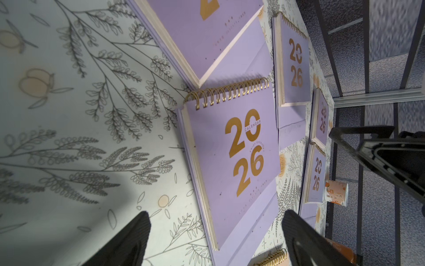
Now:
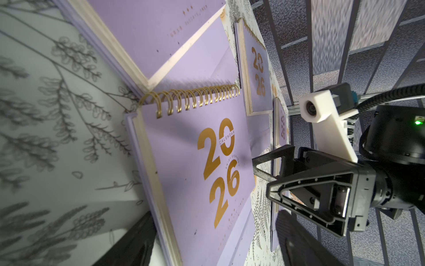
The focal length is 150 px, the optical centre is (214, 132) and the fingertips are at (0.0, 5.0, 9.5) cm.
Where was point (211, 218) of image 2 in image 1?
[234, 188]
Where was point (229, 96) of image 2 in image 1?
[257, 89]
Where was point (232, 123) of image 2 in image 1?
[259, 113]
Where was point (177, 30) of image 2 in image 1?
[220, 39]
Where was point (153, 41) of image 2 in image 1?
[203, 51]
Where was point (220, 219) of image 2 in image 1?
[242, 191]
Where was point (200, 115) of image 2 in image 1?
[228, 107]
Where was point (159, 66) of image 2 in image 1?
[207, 69]
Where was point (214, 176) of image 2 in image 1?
[238, 156]
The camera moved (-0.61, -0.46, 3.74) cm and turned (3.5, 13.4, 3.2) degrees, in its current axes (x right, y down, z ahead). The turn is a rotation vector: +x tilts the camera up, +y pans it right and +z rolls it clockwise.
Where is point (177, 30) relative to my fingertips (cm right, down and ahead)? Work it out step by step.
Same point in image 1: (220, 39)
Lens distortion: small, but non-square pixels can throw off triangulation
Depth: about 11.0 cm
Right of the camera: about -2.7 cm
Down from the camera: about -7.0 cm
Offset = (right, down, depth) - fingertips = (-2.7, -7.0, 11.0) - (0.0, 5.0, 9.5) = (-2.7, -12.0, 1.5) cm
If I closed now, would that point be between the fingertips? no
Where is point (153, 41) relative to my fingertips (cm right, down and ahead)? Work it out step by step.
Same point in image 1: (203, 51)
Lens distortion: small
Corrected for the turn = (203, 51) rotated by (-3.5, -13.4, -3.2) degrees = (163, 61)
Shift in y = 61 - 41 = 20 px
Pixels from centre = 61 - 132 = -71 px
Depth = (focal length * move down - pixels from centre * move ahead) / shift = (150 * (-0.46) - (-71) * 3.74) / 20 = (-69 - (-265.54)) / 20 = 196.54 / 20 = 9.8 cm
Right of the camera: about -4.0 cm
Down from the camera: about -5.6 cm
Offset = (right, down, depth) - fingertips = (-4.0, -5.6, 9.8) - (0.0, 5.0, 9.5) = (-4.0, -10.6, 0.3) cm
If I closed now, would that point be between the fingertips? no
